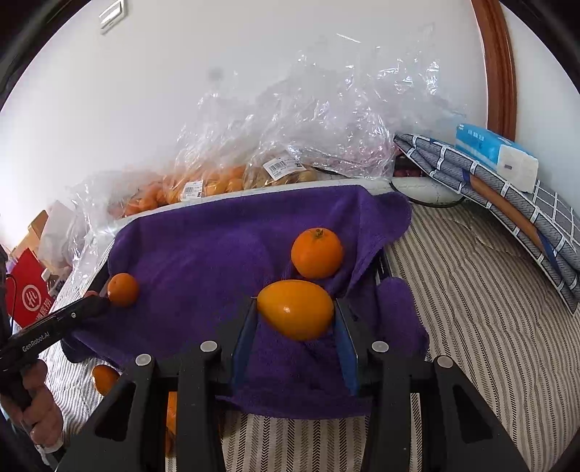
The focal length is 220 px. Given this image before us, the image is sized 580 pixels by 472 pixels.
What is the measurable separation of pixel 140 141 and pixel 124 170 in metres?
0.098

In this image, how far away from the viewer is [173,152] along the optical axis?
0.375 m

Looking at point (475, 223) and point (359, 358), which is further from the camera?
point (475, 223)

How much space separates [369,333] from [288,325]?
38 millimetres

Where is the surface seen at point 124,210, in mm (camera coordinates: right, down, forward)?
(-311, -66, 319)

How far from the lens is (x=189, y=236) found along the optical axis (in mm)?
268

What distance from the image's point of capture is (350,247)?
0.193m

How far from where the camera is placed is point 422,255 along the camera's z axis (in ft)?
0.619

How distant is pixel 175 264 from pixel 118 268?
0.095 metres

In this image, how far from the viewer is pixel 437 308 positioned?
14.6cm

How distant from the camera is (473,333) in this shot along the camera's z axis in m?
0.120

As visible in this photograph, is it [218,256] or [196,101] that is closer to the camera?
[218,256]

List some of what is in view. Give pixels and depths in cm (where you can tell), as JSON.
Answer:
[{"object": "small orange", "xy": [122, 289], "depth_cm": 18.5}, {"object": "yellow mango", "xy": [295, 309], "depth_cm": 10.3}, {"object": "towel", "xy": [218, 254], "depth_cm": 23.2}, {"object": "folded checked cloth", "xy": [508, 203]}, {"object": "red bag", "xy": [27, 291]}, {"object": "tissue pack", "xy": [497, 154]}]

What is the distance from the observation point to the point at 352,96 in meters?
0.221

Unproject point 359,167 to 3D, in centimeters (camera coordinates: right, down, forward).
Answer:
(7.5, -9.2, 23.9)

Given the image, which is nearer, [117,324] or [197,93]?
[117,324]

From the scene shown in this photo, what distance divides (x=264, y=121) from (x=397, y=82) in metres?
0.222

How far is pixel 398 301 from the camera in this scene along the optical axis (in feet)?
0.407
